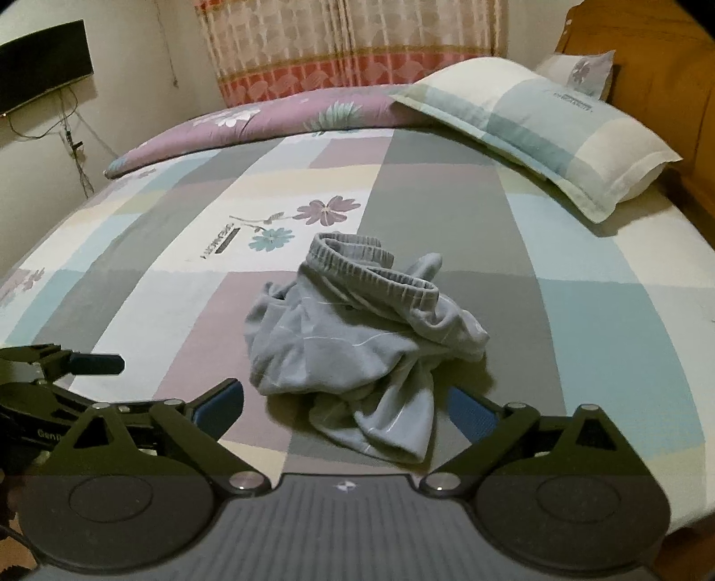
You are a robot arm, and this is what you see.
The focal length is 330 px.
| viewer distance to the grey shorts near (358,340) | 0.252 metres |
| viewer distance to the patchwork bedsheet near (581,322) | 0.304 metres |
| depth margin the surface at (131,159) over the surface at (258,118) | 0.160 metres |
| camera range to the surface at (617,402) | 0.229 metres |
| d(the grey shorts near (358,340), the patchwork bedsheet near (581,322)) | 0.257 metres |
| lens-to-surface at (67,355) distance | 0.199 metres |
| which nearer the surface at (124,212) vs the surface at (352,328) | the surface at (352,328) |
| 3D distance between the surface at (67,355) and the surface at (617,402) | 0.489 metres |
